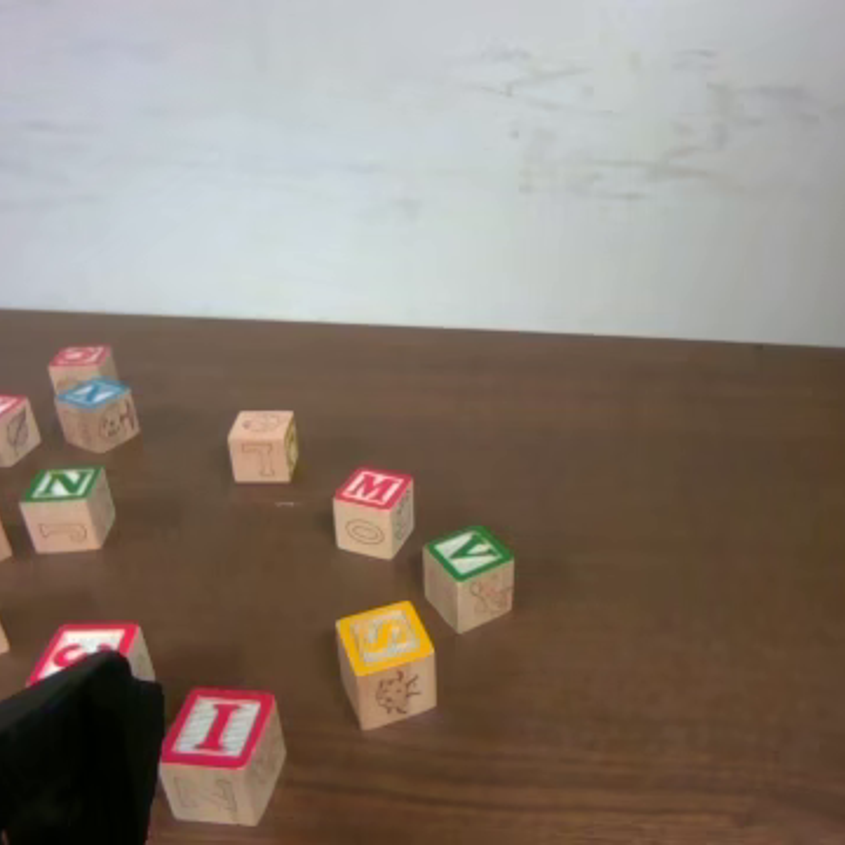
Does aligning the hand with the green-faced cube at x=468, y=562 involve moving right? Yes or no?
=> no
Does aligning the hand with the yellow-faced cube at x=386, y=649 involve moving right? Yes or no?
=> no
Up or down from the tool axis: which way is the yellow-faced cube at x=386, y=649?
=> down
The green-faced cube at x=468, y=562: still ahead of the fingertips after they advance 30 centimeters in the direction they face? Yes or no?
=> no
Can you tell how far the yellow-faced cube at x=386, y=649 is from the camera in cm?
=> 28.4 centimeters
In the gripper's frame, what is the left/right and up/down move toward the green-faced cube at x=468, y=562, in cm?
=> left: 2.0 centimeters; down: 12.0 centimeters
